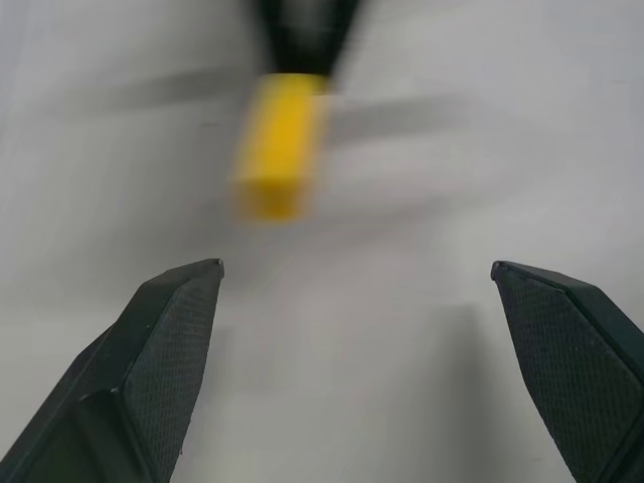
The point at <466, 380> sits 10.5 centimetres from the camera.
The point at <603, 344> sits 6.3 centimetres from the camera.
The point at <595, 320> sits 6.7 centimetres from the camera.
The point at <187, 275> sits 8.3 centimetres from the camera.
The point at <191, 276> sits 8.3 centimetres from the camera.
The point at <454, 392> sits 10.5 centimetres from the camera.
